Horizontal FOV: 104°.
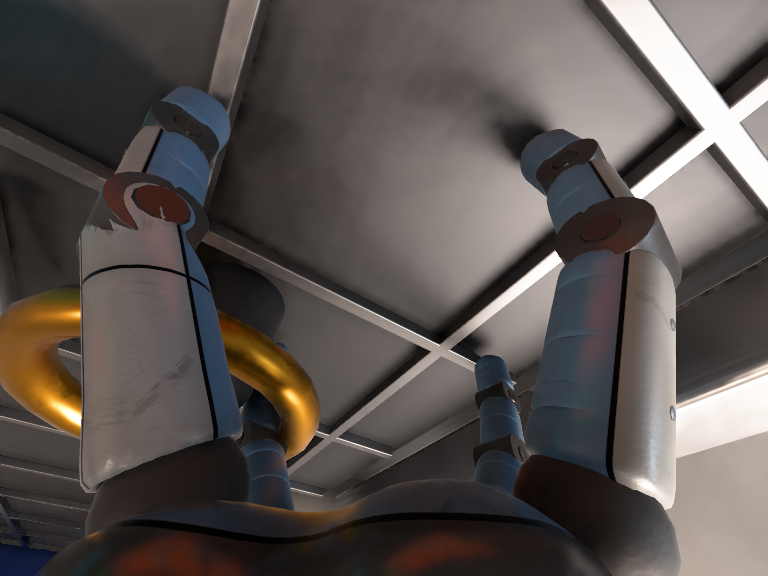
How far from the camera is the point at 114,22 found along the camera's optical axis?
0.094 meters

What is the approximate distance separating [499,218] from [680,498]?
1915 millimetres

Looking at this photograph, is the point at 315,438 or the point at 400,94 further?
the point at 315,438

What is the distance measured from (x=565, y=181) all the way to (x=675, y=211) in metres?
0.088

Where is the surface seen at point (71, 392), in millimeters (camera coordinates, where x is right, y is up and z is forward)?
(-125, -42, 121)

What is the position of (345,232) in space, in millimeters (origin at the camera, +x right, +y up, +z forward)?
(-18, 25, 137)

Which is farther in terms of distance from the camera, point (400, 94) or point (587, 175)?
point (400, 94)

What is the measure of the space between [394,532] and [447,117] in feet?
0.383

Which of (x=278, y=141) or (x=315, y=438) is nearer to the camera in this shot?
(x=278, y=141)

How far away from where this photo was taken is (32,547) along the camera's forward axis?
24.48 inches

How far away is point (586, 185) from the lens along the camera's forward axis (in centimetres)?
7.2

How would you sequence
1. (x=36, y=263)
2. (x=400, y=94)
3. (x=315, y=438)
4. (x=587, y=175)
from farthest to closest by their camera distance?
(x=315, y=438) > (x=36, y=263) > (x=400, y=94) > (x=587, y=175)

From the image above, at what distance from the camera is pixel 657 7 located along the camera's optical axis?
87 millimetres

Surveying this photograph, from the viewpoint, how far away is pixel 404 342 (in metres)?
0.184

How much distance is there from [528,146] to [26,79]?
175 millimetres

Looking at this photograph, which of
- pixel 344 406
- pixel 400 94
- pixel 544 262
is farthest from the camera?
pixel 344 406

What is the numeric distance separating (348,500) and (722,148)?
39.6 centimetres

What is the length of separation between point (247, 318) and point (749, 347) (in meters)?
0.214

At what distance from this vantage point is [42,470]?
333mm

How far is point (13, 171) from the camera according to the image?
12.5cm

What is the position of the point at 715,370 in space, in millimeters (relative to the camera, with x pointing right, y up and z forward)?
(145, -36, 132)

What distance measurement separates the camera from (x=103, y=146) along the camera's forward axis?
0.118 meters

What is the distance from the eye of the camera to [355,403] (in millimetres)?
231
